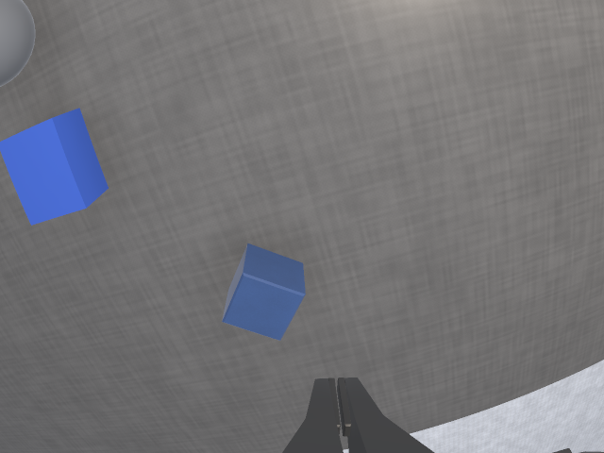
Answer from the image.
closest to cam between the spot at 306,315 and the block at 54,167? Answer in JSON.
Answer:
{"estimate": "block at 54,167"}
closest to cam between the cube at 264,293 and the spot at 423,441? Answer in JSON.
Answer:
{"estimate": "cube at 264,293"}
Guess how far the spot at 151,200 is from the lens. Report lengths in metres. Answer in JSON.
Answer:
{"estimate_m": 0.265}
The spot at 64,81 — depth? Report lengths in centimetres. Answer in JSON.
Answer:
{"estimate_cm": 22.6}
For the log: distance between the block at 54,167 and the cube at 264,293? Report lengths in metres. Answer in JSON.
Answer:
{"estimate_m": 0.154}
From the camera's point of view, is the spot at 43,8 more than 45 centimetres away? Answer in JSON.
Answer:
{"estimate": false}
